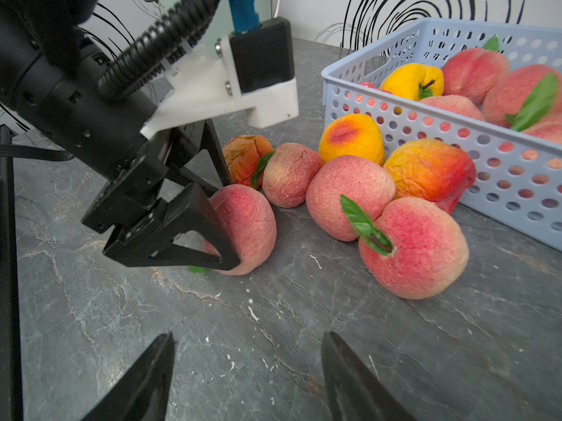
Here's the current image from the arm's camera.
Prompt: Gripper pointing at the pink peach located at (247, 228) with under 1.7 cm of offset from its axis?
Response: Yep

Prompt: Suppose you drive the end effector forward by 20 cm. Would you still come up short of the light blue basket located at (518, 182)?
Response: Nope

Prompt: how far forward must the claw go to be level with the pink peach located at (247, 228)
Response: That'd be 3.8 in.

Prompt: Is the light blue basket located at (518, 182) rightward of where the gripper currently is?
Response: Yep

